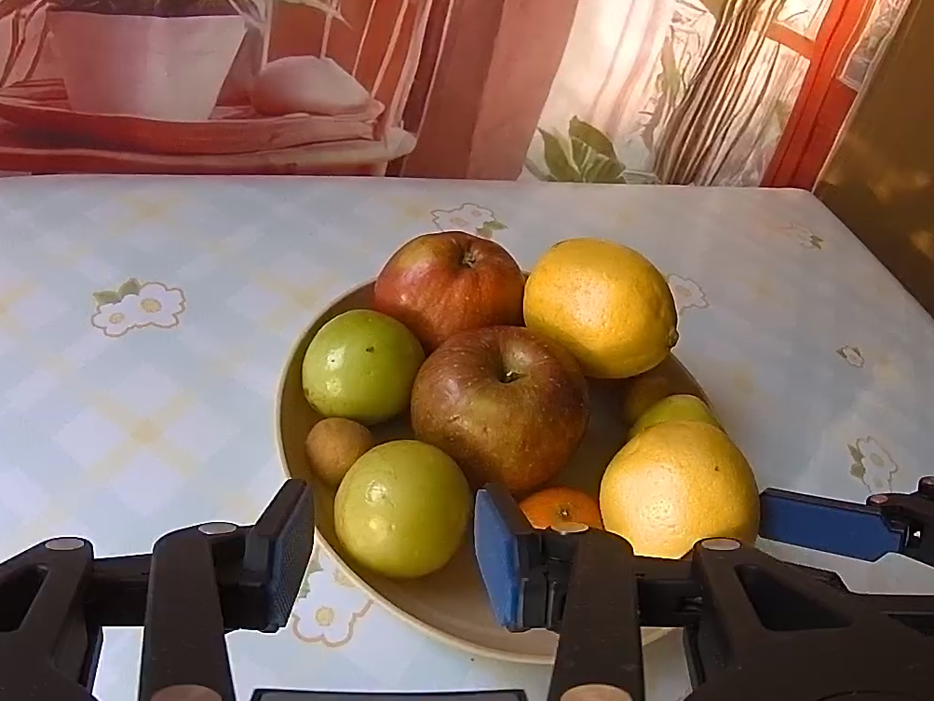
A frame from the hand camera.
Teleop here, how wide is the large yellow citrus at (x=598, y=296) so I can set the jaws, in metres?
0.064 metres
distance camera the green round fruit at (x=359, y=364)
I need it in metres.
Approximately 0.260 metres.
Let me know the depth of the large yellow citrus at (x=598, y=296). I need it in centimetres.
That's 25.6 centimetres.
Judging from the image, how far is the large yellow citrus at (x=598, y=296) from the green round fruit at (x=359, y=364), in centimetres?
approx 9.4 centimetres
